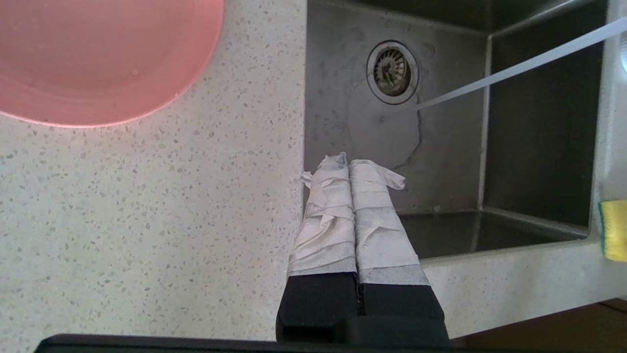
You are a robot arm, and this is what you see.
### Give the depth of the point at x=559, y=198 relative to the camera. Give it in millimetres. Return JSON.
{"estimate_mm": 550}

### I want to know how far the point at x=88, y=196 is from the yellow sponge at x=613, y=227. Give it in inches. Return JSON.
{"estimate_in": 26.6}

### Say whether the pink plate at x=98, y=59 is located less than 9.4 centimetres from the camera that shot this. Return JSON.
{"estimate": false}

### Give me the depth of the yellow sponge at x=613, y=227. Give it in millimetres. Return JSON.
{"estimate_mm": 486}

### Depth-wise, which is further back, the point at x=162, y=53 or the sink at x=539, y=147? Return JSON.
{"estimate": "sink at x=539, y=147"}

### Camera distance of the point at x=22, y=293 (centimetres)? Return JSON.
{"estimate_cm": 22.7}

